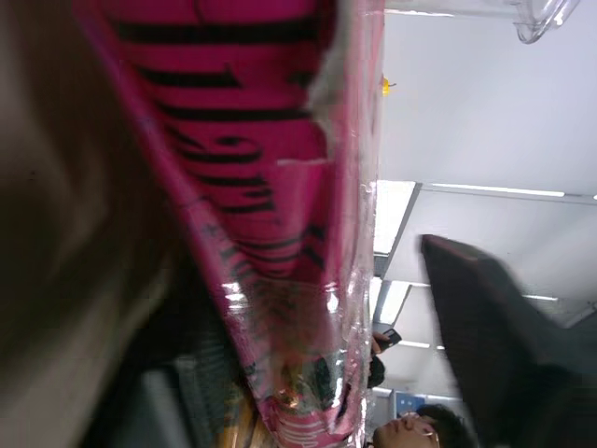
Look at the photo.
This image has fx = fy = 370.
sensor-to-pixel [106, 255] distance	7 cm
depth to the pink cover @ [252, 188]	5 cm
pixel [444, 242] vs pixel [261, 49] closest	pixel [261, 49]
pixel [300, 357] camera range	8 cm
